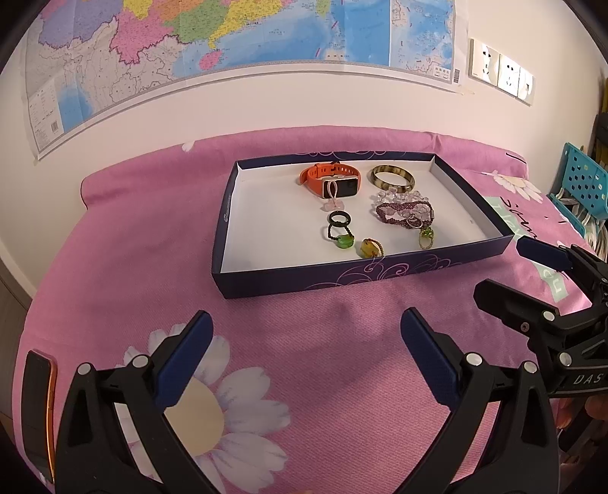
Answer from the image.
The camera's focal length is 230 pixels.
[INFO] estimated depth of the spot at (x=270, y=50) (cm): 25.0
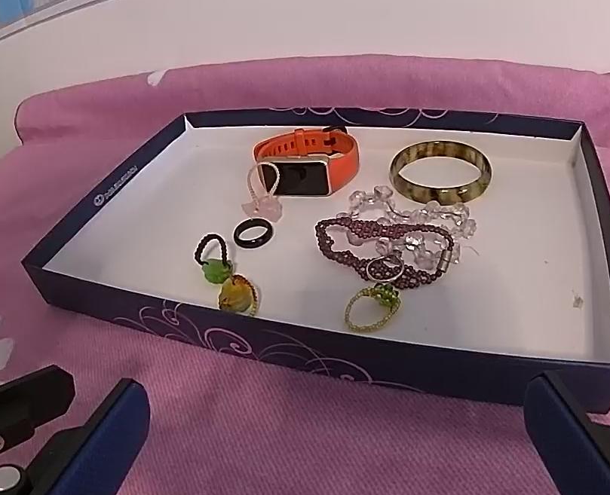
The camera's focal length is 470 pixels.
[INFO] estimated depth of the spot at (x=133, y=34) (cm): 43.3
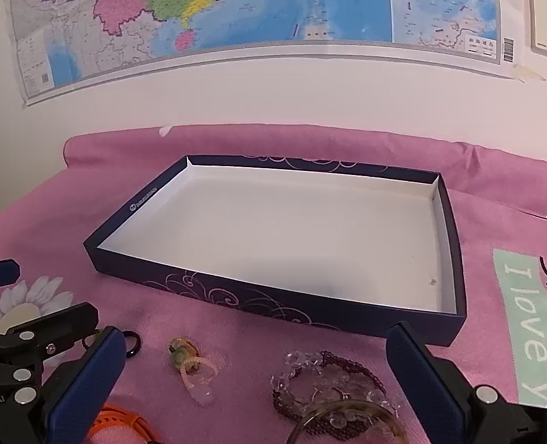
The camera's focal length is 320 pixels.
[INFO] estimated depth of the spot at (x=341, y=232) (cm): 27.5
